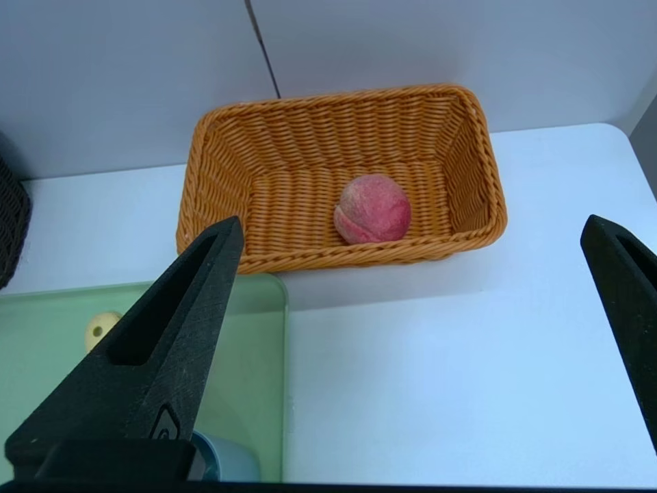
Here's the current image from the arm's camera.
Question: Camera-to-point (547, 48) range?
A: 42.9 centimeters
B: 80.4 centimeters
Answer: A

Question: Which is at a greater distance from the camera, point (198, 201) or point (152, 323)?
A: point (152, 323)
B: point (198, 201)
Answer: B

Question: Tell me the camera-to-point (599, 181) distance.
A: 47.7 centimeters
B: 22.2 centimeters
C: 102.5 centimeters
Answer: A

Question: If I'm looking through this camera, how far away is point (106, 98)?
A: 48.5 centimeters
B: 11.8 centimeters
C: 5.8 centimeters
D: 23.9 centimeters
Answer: A

